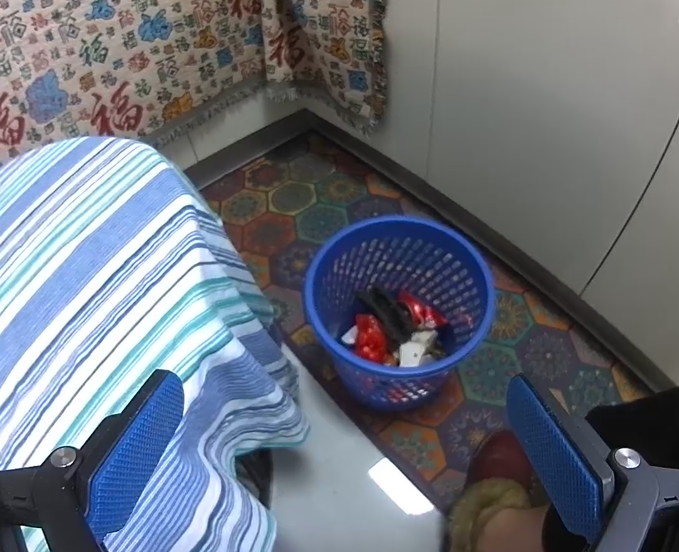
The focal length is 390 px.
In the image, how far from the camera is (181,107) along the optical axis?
0.787 m

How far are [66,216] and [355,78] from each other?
621 mm

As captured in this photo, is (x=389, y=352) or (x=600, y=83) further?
(x=389, y=352)

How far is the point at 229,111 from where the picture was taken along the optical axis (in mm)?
899

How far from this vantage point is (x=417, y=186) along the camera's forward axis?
0.910m

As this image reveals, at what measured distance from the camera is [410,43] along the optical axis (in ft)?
2.000

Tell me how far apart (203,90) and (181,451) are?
0.824 m

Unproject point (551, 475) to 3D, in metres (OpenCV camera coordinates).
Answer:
(0.051, 0.049, 0.075)

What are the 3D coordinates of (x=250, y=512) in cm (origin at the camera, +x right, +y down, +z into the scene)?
(-6.7, 17.9, 24.8)

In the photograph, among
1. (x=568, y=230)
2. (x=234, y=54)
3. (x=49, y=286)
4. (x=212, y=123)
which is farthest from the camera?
(x=212, y=123)

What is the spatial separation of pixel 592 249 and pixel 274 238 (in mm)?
682

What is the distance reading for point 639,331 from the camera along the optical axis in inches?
21.25

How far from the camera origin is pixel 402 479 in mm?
563

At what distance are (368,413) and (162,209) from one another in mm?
483

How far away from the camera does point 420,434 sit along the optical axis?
608 mm

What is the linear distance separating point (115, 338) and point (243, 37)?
807mm

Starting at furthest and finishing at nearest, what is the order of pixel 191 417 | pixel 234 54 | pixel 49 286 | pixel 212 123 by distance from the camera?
pixel 212 123 > pixel 234 54 > pixel 49 286 > pixel 191 417

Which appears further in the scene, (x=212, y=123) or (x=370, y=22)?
(x=212, y=123)

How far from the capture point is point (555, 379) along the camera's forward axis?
63.9 cm

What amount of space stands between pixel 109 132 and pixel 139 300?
2.157ft

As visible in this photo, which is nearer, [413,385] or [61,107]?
[413,385]

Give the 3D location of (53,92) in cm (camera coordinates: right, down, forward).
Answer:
(-57.6, -36.0, 55.1)

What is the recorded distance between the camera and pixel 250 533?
0.237 meters
